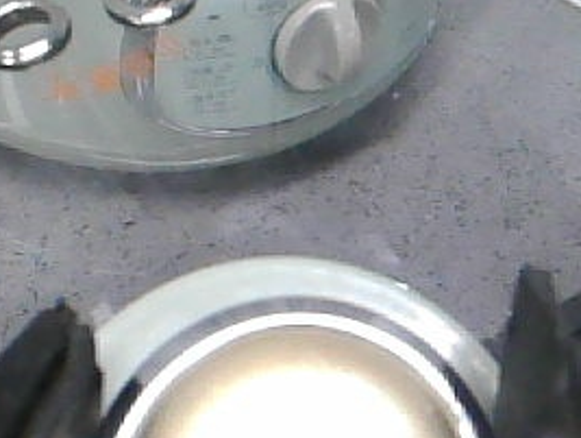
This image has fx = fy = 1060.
What depth does the camera see the point at (381, 314) at? Answer: 11.6 cm.
Which sits further from the lens, the point at (251, 325) or the point at (90, 73)? Answer: The point at (90, 73).
Along the viewing direction, how far away is the point at (159, 9)? Answer: 30.8 cm.
Say how much deeper the point at (562, 273) sits than the point at (479, 426). Answer: 28.8 cm.
Quick one: depth of the point at (166, 164)? Answer: 38.1 cm.
